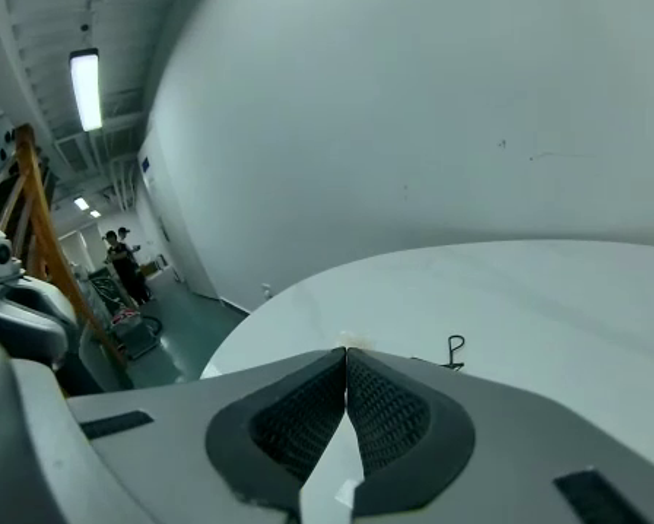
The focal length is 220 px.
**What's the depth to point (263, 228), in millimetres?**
1077 millimetres

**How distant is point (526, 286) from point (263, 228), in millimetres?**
1045 millimetres

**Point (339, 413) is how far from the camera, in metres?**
0.104 metres

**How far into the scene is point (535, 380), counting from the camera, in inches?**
6.3 inches

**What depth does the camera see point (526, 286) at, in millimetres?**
277 millimetres

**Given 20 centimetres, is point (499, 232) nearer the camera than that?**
nope

